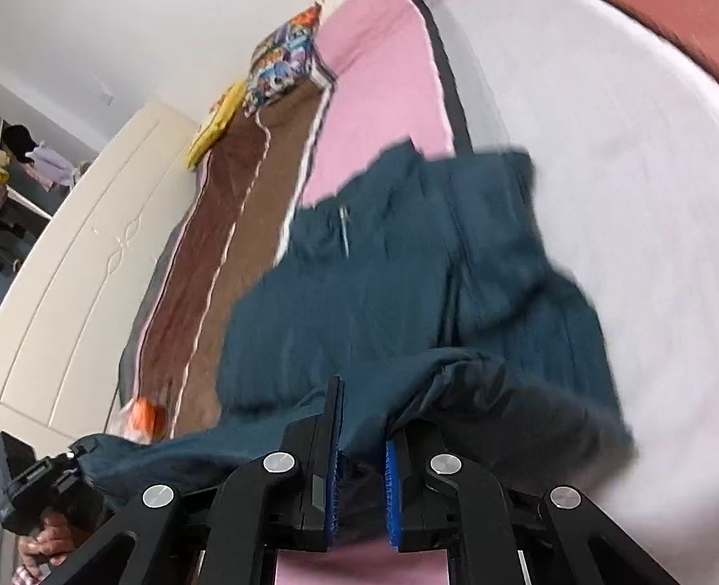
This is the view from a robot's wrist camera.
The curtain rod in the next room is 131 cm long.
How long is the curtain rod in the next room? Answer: 131 cm
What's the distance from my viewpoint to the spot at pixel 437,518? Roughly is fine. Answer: 7 cm
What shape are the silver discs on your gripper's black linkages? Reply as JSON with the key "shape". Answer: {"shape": "round"}
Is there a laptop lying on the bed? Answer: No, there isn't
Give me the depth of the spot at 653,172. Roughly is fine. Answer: 26 cm
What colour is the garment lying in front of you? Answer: Dark teal
